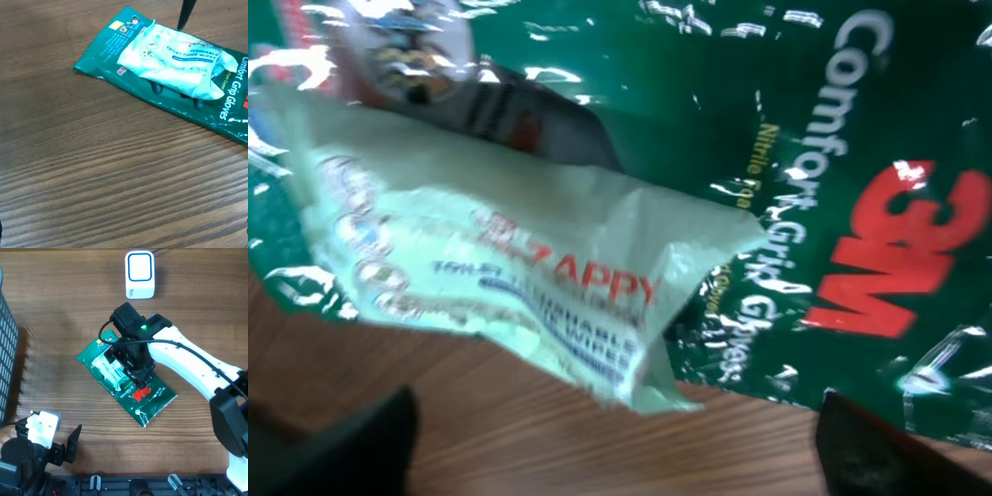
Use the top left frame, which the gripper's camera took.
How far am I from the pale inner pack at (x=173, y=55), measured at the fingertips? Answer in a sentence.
From the end effector fingertips to the pale inner pack at (x=173, y=55) it is 0.226 m.

